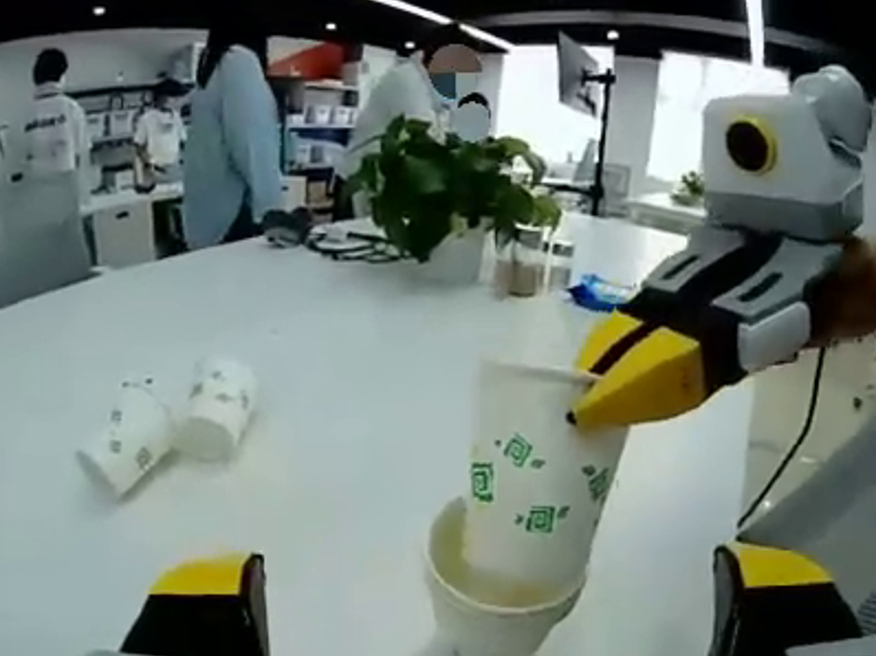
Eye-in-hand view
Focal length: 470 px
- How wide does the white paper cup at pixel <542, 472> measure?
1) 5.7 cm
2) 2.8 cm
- 1
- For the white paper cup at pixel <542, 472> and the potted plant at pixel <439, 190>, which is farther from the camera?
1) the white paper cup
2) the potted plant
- 2
